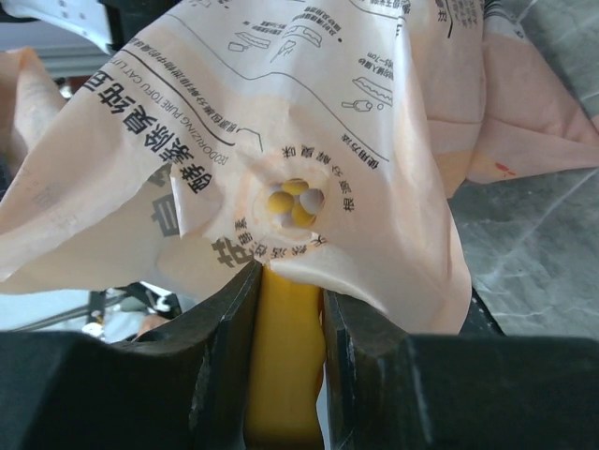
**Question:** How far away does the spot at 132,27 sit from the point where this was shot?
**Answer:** That's 0.336 m.

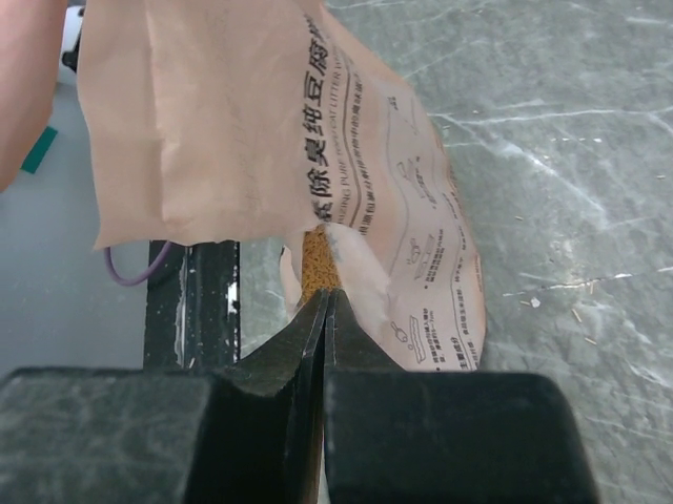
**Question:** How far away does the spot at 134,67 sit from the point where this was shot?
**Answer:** That's 0.099 m.

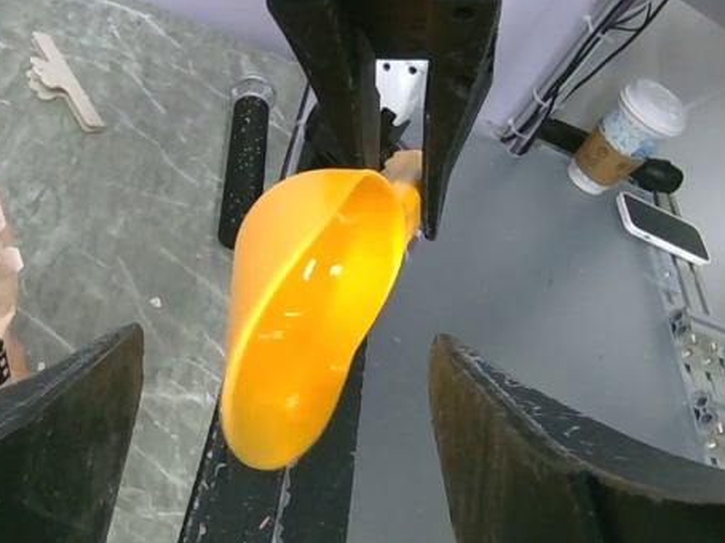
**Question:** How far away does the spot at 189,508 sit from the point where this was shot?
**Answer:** That's 0.436 m.

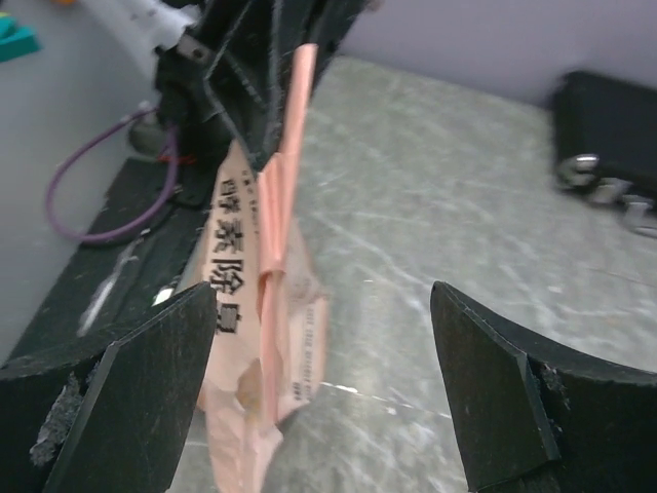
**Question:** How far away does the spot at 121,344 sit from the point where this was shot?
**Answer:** That's 0.088 m.

